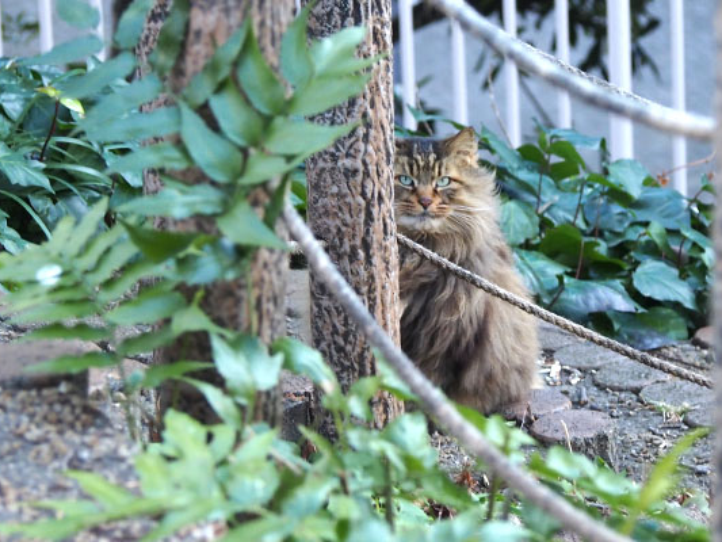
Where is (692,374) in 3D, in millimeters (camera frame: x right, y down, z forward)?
(771, 241, 4655)

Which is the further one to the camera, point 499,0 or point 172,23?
point 499,0

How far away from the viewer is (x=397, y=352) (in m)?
2.50

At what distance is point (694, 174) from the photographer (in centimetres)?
1323

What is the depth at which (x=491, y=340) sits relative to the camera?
19.3ft

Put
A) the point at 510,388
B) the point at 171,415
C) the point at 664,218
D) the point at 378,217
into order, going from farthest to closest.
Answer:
1. the point at 664,218
2. the point at 510,388
3. the point at 378,217
4. the point at 171,415

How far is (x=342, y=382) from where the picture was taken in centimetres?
440

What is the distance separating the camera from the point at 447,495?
2630mm

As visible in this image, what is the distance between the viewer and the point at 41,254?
2765 mm

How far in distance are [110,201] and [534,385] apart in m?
1.56

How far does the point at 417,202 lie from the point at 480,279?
88cm

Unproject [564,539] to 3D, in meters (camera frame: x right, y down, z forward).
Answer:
(0.44, 0.59, 4.37)

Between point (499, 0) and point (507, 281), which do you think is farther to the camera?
point (499, 0)

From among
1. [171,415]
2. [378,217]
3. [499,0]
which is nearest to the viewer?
[171,415]

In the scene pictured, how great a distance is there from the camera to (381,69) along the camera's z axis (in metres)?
4.29

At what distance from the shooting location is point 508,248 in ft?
21.1

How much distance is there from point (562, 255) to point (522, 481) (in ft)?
20.1

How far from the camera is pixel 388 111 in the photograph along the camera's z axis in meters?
4.41

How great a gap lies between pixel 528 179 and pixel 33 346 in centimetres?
579

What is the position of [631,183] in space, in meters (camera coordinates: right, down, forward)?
(1.18, -0.38, 8.73)

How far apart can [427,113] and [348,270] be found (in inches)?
243

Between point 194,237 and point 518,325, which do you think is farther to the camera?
point 518,325

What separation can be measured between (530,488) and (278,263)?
71 centimetres
